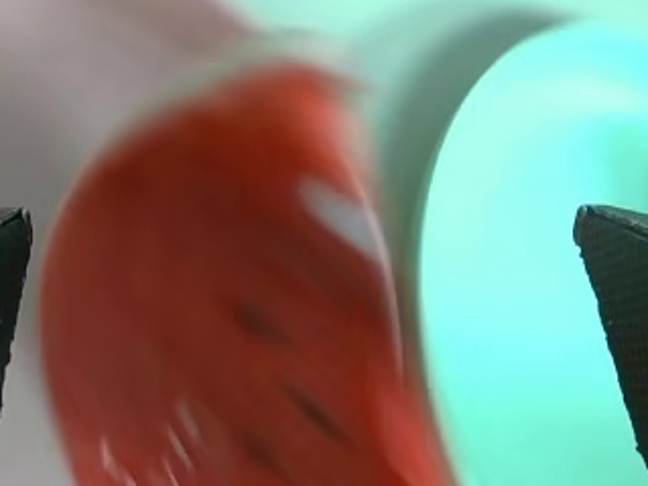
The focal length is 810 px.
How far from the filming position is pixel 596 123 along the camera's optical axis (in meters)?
0.28

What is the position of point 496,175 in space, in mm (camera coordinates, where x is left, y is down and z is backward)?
(-51, -20, -244)

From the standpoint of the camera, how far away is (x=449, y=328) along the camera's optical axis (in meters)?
0.22

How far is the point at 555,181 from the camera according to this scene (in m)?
0.26

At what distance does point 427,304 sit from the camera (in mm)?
213

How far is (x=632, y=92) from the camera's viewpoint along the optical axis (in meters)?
0.28

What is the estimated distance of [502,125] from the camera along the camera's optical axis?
246mm

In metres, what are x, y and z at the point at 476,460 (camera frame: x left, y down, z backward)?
(-0.038, 0.054, -0.213)

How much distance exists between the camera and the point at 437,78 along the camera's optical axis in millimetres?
245

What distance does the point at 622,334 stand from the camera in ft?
0.32

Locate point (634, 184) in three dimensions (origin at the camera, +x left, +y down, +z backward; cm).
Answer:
(-10.4, -2.0, -28.1)

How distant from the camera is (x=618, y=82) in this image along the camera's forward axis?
0.28m
